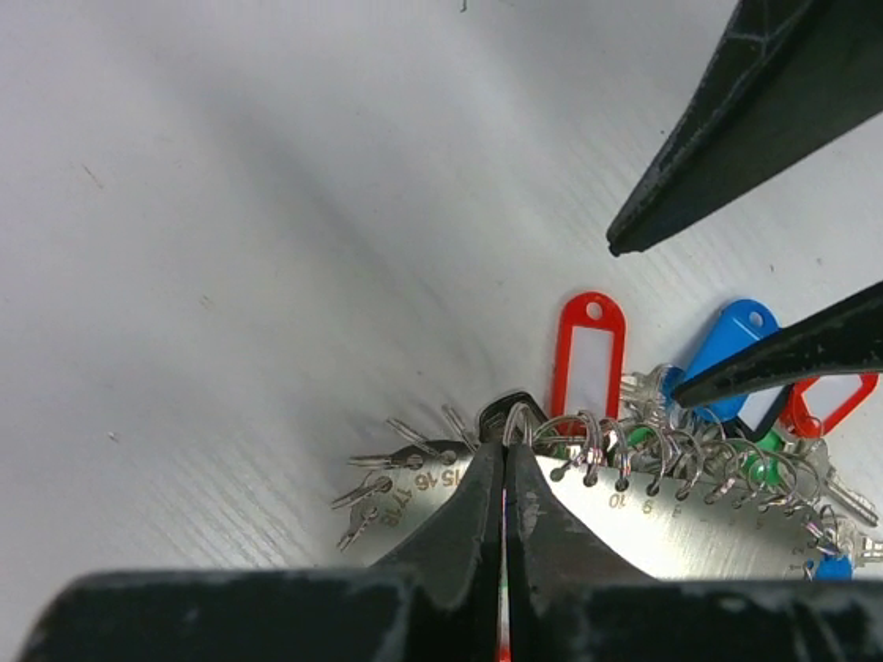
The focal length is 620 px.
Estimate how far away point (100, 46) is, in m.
0.166
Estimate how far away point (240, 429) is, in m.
0.172
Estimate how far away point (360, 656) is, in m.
0.031
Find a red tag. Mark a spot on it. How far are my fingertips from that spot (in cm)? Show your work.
Where the fingertips would meet: pixel (504, 456), depth ~ 14.9 cm
Red tag: pixel (593, 330), depth ~ 20.0 cm
Ahead = object depth - fingertip depth = 20.0 - 14.9 = 5.1 cm
Right of the fingertips ~ 2.8 cm
Down from the fingertips ~ -3.4 cm
Distance = sqrt(ahead**2 + right**2 + down**2) = sqrt(5.1**2 + 2.8**2 + (-3.4)**2) = 6.7 cm
